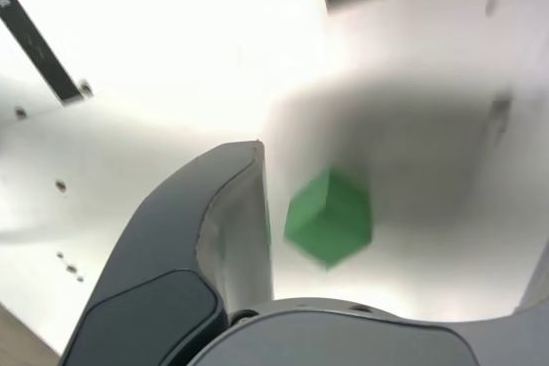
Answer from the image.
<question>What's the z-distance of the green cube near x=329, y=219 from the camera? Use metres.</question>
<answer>0.235 m</answer>
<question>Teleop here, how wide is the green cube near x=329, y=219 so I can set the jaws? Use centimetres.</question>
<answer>5.9 cm</answer>
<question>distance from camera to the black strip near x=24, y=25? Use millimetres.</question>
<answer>237 mm</answer>
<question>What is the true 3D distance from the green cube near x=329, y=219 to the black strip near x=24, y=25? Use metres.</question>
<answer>0.221 m</answer>
